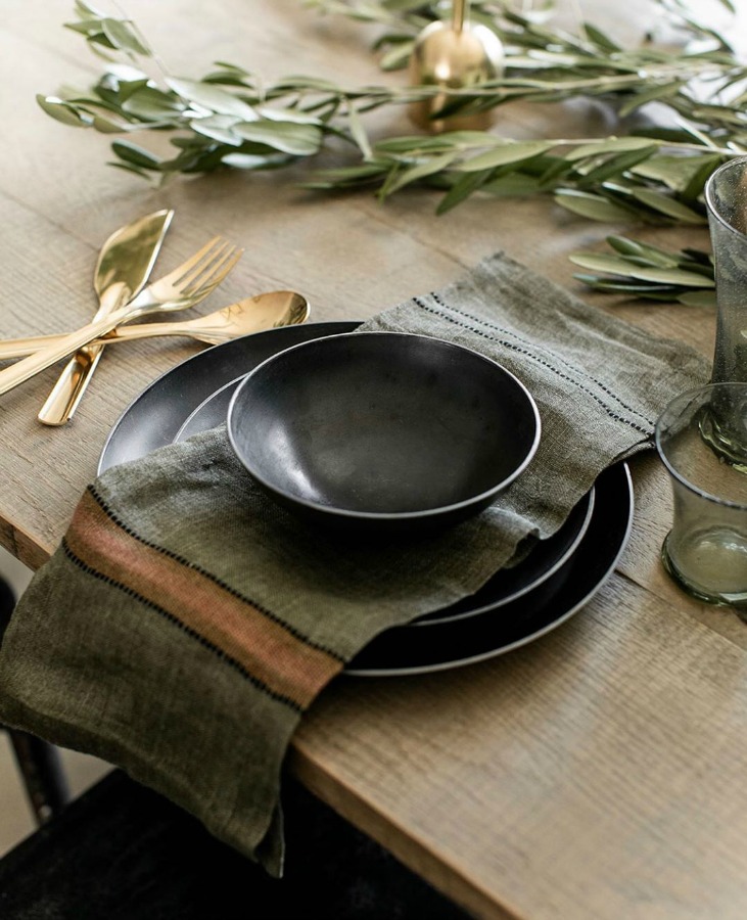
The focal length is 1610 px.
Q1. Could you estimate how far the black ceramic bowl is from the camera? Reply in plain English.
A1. Roughly 82 cm from the viewpoint.

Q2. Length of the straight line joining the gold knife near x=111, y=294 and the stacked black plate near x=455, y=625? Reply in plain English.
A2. It's about 36 cm.

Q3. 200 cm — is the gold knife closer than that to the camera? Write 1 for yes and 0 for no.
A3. 1

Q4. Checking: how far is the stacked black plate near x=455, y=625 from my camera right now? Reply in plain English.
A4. That's 74 cm.

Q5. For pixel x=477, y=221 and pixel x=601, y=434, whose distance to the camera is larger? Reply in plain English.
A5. Pixel x=477, y=221 sits farther back.

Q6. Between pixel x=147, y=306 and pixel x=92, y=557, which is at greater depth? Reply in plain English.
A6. The more distant is pixel x=147, y=306.

